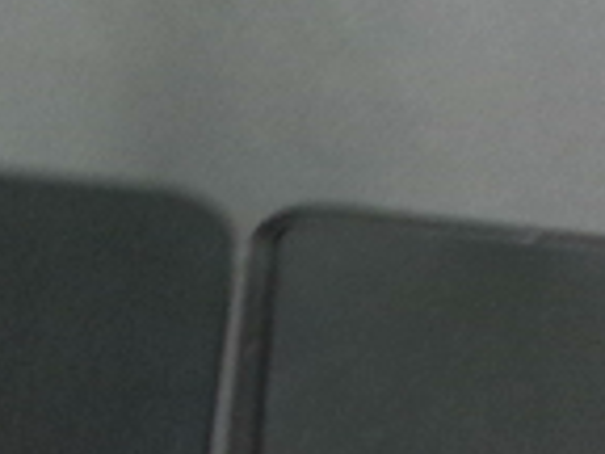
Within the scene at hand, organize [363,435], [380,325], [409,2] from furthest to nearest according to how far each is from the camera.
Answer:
[409,2] → [380,325] → [363,435]

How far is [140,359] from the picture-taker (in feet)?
0.82

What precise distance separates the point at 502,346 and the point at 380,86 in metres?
0.18

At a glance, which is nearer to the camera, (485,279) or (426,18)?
(485,279)

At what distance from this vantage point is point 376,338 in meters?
0.27

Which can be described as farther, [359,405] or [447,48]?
[447,48]

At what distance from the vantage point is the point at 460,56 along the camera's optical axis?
43.4 centimetres

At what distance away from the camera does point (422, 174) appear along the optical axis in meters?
0.46

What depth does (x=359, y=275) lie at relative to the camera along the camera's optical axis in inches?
11.13

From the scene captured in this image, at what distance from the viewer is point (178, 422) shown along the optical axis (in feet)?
0.78

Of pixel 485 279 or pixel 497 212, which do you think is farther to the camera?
pixel 497 212

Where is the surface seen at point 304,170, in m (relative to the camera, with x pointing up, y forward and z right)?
(0.020, 0.452, 0.001)

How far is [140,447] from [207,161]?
23.1 centimetres

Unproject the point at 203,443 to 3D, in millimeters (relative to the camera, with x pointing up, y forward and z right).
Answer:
(-39, 233, -18)

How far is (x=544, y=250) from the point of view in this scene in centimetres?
29.9

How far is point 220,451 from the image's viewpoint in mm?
248

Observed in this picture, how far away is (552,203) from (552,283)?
18.4 cm

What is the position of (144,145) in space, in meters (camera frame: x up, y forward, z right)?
(0.029, 0.452, -0.056)

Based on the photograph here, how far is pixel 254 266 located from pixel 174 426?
0.182 feet

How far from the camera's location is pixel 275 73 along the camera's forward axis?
434 millimetres

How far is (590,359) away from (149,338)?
3.59 inches

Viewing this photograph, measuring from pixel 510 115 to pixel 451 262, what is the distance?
16.9cm

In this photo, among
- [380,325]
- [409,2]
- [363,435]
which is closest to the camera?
[363,435]
